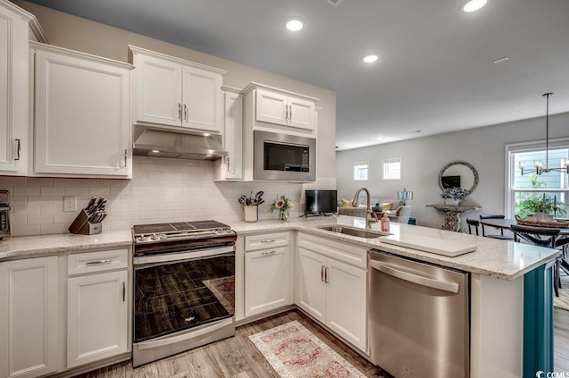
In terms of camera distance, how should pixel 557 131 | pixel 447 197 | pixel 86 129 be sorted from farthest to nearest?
1. pixel 447 197
2. pixel 557 131
3. pixel 86 129

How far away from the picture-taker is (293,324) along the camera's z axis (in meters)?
2.56

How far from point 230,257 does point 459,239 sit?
1835mm

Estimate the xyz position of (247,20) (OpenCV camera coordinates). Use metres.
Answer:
(-0.32, -1.48, 2.31)

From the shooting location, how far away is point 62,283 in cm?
177

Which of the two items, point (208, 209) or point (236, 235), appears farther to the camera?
point (208, 209)

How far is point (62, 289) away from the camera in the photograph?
1768 mm

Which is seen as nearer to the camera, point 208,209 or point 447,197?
point 208,209

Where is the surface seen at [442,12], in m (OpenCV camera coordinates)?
(1.30, -1.46, 2.17)

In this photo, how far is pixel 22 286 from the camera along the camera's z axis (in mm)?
1654

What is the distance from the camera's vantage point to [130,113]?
7.35 ft

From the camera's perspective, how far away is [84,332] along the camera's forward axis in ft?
6.02

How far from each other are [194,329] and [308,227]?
4.39 ft

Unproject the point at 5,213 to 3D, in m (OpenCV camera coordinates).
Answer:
(-1.91, 0.17, 1.81)

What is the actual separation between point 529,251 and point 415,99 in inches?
134

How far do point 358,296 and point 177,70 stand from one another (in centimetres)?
248

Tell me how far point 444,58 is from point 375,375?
3.23 m

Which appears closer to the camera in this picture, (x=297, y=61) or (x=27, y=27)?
(x=27, y=27)

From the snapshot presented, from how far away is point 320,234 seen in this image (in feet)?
7.83

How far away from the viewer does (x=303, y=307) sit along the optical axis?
105 inches

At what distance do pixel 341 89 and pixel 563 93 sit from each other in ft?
11.0

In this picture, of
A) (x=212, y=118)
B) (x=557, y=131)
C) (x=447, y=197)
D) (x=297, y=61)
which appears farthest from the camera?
(x=447, y=197)

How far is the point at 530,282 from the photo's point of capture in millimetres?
1570
